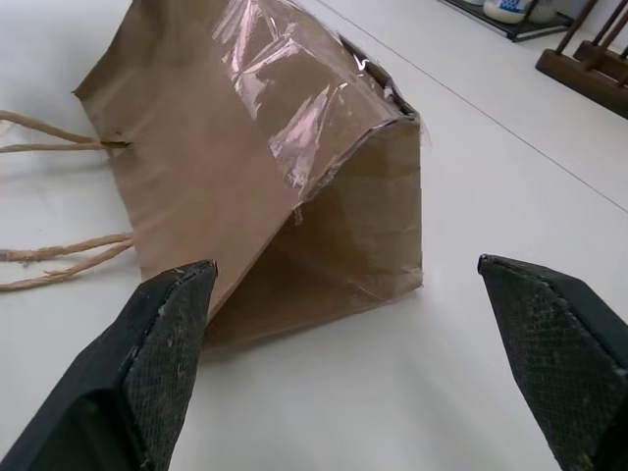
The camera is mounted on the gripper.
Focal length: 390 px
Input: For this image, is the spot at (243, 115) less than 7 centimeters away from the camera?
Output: nope
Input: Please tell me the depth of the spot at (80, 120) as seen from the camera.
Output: 22.6 centimeters
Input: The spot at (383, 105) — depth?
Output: 11.4 centimeters
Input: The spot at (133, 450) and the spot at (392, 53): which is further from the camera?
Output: the spot at (392, 53)
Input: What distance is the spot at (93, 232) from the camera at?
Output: 17.9 centimeters
